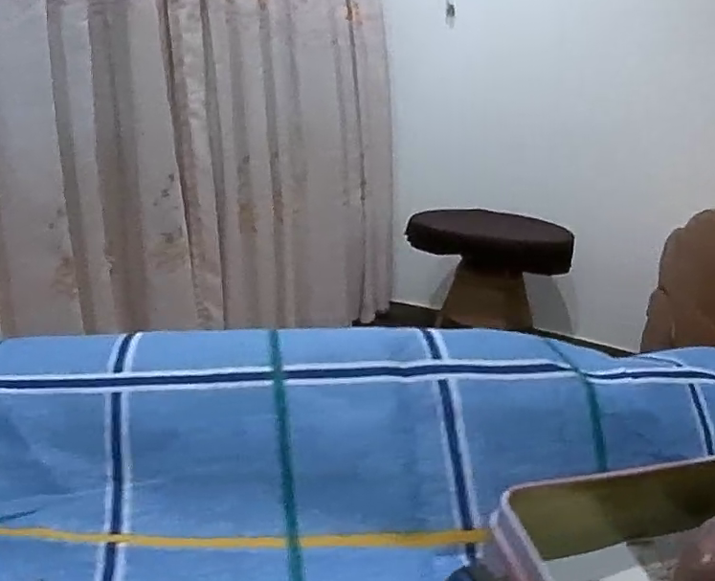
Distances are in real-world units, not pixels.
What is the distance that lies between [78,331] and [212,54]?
786mm

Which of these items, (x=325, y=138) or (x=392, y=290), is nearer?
(x=325, y=138)

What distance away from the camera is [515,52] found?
2.246 m

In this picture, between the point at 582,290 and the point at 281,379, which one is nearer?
the point at 281,379

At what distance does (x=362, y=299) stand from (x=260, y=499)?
2.153m

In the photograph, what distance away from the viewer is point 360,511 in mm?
243

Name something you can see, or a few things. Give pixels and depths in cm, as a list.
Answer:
- blue checked cloth (175,478): 24.0 cm

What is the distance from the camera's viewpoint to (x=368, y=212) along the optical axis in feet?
7.664

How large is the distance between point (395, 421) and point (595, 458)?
10.4cm

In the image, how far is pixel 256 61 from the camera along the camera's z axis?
1.588 meters

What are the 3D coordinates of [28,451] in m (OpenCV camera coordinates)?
(-0.152, 0.073, 0.233)

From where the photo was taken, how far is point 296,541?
0.229m

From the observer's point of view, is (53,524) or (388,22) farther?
(388,22)

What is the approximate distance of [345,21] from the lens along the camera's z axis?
2.048 meters

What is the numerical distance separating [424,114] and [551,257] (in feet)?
2.916

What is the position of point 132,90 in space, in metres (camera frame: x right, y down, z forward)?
(-0.448, -0.445, 1.139)

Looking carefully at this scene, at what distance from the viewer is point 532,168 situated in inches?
92.73

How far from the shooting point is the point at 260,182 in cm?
165.0
